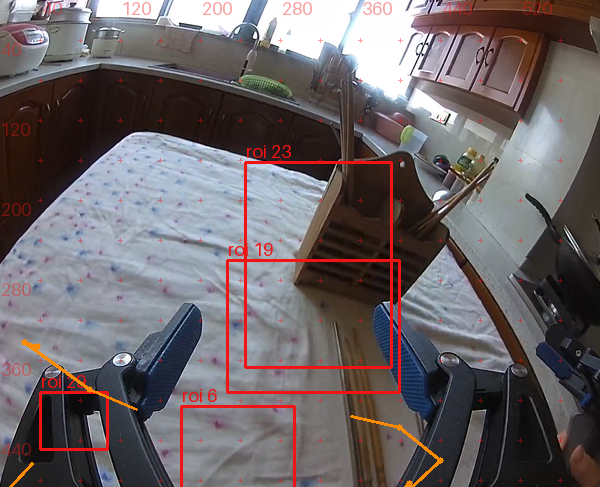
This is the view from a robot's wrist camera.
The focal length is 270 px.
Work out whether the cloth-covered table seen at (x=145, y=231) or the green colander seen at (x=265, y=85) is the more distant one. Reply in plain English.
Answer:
The green colander.
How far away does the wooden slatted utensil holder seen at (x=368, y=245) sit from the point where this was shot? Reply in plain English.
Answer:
About 28.7 centimetres from the camera.
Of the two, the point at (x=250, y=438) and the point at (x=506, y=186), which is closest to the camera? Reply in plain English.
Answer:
The point at (x=250, y=438) sits closer.
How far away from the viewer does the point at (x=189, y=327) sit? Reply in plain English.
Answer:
The camera is 9.6 centimetres from the point at (x=189, y=327).
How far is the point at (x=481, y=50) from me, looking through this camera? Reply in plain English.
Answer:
Approximately 79.5 centimetres.
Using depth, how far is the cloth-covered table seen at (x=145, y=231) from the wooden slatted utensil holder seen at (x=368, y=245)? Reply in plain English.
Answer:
Looks like 25.6 centimetres.
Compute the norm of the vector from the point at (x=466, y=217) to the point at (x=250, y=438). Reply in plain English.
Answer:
It's about 91.0 centimetres.
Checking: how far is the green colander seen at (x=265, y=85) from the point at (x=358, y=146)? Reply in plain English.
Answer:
My estimate is 56.2 centimetres.
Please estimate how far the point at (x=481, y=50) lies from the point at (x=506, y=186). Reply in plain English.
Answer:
68.5 centimetres
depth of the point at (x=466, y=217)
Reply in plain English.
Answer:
Its depth is about 80.0 centimetres.
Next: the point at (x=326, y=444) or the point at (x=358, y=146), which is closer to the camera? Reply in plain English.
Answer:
The point at (x=326, y=444) is in front.
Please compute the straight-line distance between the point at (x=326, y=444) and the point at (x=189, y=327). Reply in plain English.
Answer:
My estimate is 17.2 centimetres.
